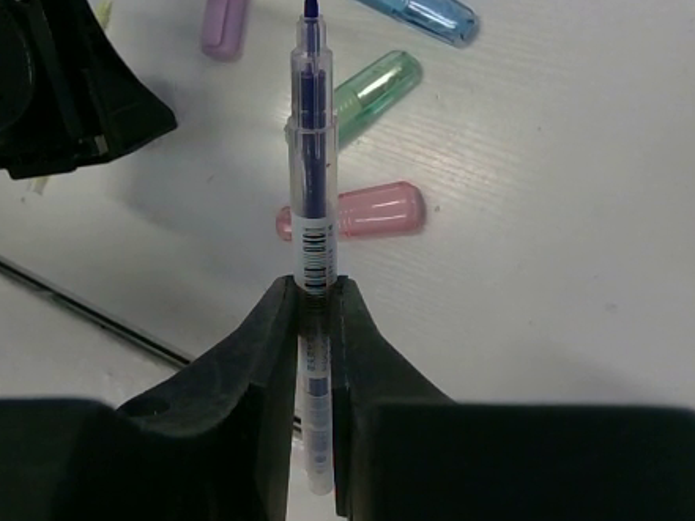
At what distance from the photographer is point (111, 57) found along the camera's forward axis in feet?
1.073

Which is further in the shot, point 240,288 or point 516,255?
point 240,288

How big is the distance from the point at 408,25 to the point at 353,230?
0.119 metres

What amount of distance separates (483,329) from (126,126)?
226mm

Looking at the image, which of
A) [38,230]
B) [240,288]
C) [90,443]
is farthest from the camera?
[38,230]

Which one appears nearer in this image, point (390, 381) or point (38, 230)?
point (390, 381)

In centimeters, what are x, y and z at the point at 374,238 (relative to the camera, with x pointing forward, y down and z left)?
(34.6, -1.3, -1.5)

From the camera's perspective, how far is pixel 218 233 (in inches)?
15.06

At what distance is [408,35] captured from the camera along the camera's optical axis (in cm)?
33.9

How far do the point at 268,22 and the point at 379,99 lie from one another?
0.094 metres

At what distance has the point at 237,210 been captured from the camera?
378mm

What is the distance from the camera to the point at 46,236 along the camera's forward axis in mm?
434

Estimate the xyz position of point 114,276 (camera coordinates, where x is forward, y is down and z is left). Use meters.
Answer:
(0.412, 0.010, 0.156)

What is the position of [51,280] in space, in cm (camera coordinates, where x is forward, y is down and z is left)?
(43.2, 1.4, 20.8)

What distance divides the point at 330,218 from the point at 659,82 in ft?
0.777

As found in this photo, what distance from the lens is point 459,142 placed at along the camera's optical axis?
1.080 feet

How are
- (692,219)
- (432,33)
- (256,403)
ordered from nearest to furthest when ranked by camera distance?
(256,403) < (692,219) < (432,33)

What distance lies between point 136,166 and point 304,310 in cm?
31.4

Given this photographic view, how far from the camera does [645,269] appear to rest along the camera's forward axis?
29.8cm

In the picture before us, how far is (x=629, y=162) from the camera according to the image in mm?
299

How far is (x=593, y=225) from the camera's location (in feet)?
1.003

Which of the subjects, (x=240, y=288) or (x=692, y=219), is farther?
(x=240, y=288)

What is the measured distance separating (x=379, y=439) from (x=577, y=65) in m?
0.316
